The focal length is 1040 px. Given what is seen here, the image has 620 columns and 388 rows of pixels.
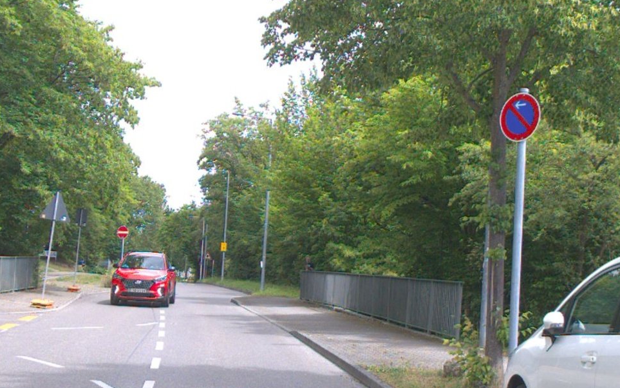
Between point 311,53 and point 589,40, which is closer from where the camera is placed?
point 589,40

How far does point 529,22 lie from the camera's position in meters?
11.5

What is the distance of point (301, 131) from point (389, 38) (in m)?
27.9

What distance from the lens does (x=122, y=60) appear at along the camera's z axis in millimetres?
35045

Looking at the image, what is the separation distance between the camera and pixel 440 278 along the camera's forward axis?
2513 centimetres

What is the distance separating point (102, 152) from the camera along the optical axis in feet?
113

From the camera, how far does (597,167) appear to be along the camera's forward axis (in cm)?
1844

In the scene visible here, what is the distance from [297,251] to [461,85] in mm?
41024

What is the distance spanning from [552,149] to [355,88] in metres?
6.10

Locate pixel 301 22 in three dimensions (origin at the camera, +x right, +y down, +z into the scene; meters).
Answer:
(-0.09, -1.78, 11.53)

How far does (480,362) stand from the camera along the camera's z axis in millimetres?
11672

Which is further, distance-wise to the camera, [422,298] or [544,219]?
[422,298]

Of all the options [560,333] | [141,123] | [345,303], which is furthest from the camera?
[141,123]

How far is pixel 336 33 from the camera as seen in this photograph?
44.2 feet

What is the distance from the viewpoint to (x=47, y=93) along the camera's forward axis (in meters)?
33.3

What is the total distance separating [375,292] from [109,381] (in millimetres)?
15856

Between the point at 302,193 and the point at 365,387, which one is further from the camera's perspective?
the point at 302,193

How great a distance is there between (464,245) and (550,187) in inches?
216

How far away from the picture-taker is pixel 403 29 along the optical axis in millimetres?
11404

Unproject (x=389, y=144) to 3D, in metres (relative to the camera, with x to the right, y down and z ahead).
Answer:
(1.68, -1.01, 22.26)

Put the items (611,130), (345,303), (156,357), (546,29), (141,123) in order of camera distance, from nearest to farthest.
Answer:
(546,29), (611,130), (156,357), (345,303), (141,123)

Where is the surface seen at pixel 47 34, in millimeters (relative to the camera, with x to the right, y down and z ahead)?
(-9006, -5205, 35624)

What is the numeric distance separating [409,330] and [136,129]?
53.9ft
